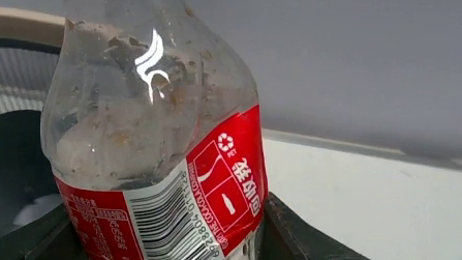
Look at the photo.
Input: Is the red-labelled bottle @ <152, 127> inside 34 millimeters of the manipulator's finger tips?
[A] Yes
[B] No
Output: B
